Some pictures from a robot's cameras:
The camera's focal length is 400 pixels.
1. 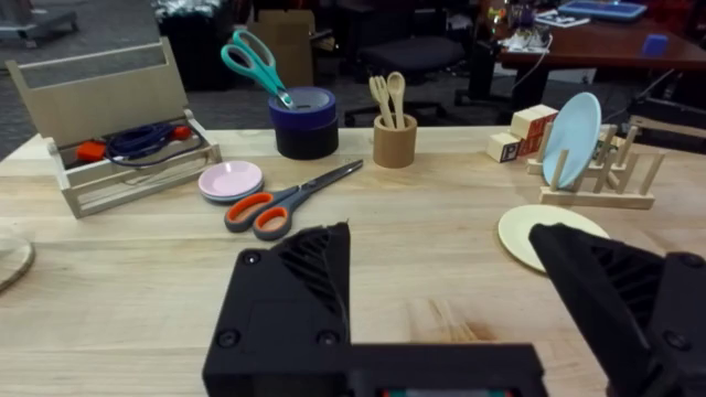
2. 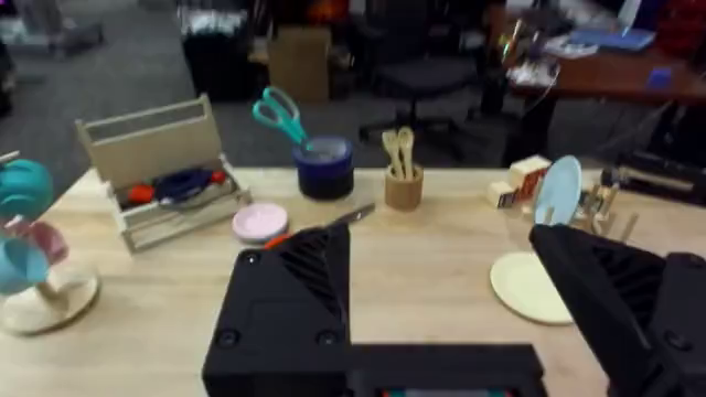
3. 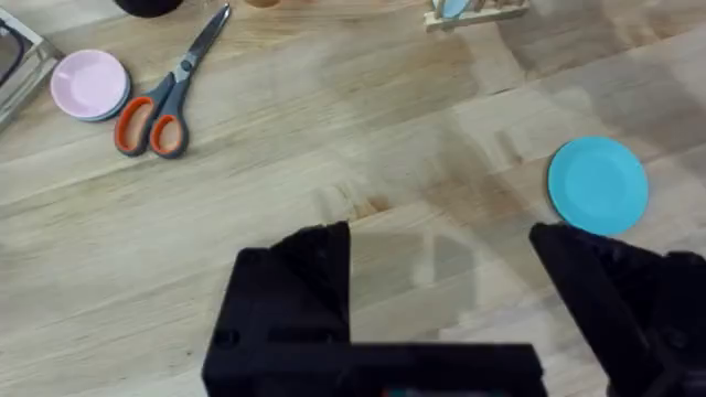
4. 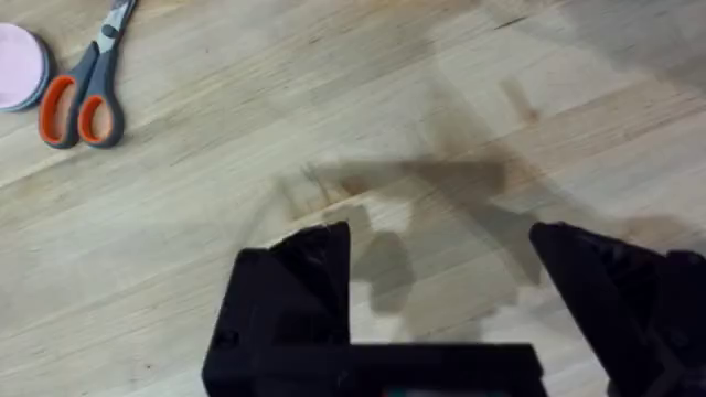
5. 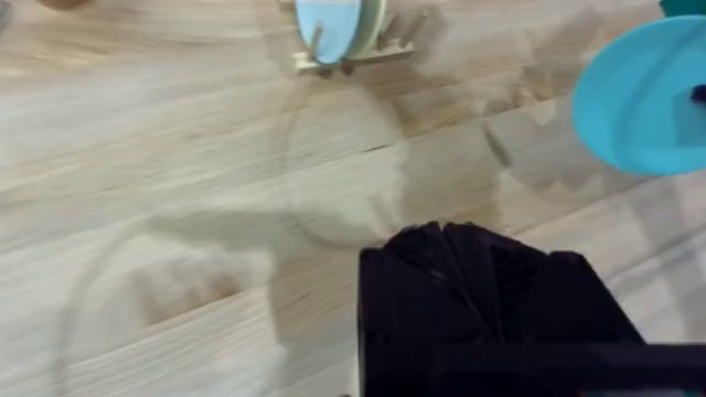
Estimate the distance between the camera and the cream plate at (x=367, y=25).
327 millimetres

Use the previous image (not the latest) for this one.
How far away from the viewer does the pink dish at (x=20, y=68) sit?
377 millimetres

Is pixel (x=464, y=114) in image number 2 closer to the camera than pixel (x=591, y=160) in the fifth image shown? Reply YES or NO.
NO

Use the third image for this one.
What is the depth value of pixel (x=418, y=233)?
446 millimetres

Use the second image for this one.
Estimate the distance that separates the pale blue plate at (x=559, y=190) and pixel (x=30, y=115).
3799 millimetres

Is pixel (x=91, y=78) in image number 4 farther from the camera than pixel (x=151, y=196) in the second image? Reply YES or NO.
NO

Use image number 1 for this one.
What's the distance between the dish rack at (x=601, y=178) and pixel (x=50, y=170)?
727 millimetres

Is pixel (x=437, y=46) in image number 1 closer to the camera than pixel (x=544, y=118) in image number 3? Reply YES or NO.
NO

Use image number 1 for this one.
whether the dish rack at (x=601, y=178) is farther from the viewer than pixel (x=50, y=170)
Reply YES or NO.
NO

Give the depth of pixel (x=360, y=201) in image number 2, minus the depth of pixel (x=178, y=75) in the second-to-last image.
282 millimetres

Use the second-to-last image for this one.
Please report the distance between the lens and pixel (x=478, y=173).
356 millimetres

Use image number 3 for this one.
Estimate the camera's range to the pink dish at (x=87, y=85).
446 millimetres

